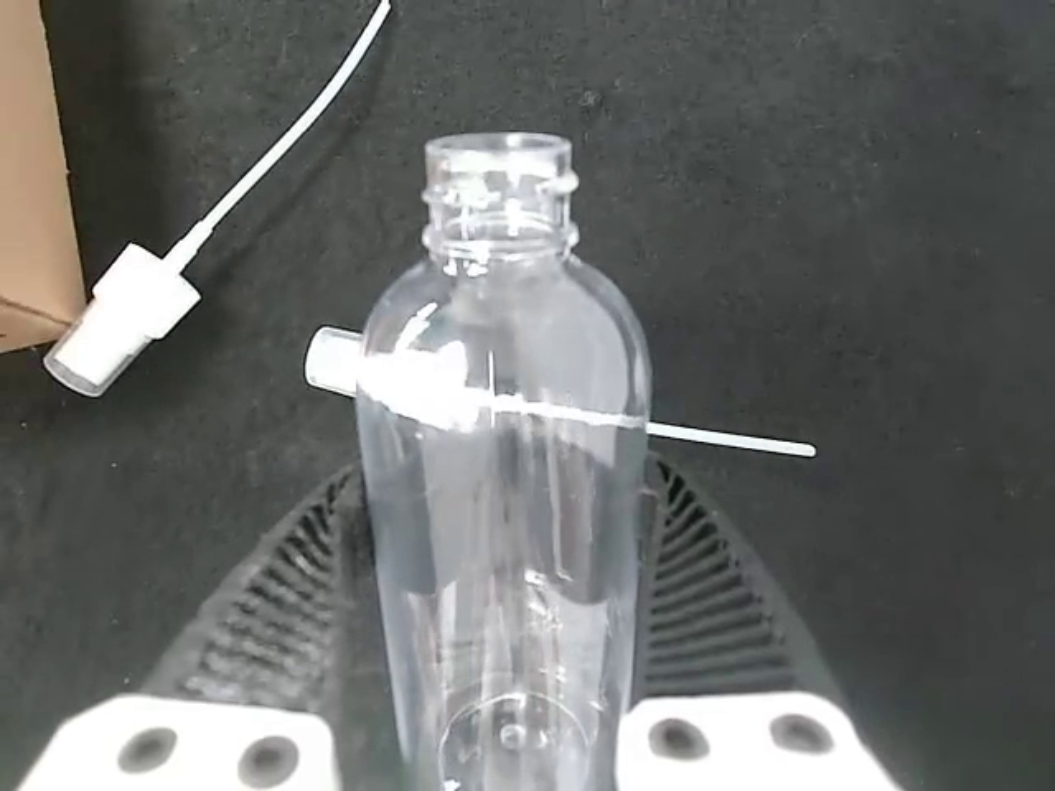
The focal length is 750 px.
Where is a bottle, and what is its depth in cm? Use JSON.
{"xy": [503, 386], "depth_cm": 10.4}
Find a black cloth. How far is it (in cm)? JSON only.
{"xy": [815, 196], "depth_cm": 22.1}
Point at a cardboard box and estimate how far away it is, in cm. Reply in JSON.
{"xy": [42, 280], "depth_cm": 20.1}
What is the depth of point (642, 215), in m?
0.222
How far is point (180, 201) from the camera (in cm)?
22.7
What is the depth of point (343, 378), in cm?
20.8
